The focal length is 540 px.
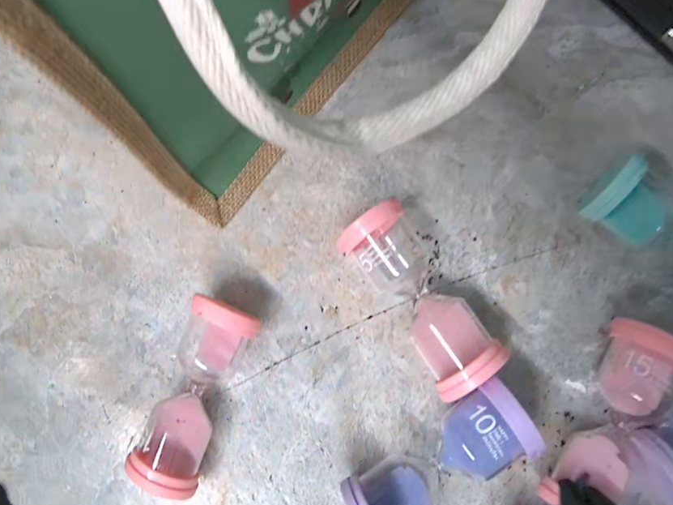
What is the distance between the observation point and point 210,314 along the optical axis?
317 mm

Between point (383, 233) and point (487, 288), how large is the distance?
0.070 metres

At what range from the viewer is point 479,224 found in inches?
13.89

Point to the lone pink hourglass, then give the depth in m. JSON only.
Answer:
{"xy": [193, 400], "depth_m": 0.322}

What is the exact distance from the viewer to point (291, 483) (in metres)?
0.339

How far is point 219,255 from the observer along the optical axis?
1.163ft

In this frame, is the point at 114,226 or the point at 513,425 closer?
the point at 513,425

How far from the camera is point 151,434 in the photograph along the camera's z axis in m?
0.309

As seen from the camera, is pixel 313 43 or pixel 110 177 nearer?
pixel 313 43

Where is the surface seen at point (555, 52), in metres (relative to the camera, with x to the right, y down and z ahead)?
(0.139, -0.121, 0.362)

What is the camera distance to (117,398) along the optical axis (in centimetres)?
34.6

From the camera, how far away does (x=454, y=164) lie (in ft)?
1.171

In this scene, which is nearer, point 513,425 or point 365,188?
point 513,425

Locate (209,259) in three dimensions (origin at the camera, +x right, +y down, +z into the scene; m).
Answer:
(-0.085, 0.004, 0.354)

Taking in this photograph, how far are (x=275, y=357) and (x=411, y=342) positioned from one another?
0.084 meters

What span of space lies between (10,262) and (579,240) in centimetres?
37.2

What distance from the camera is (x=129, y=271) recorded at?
1.163 ft

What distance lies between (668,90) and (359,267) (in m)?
0.215
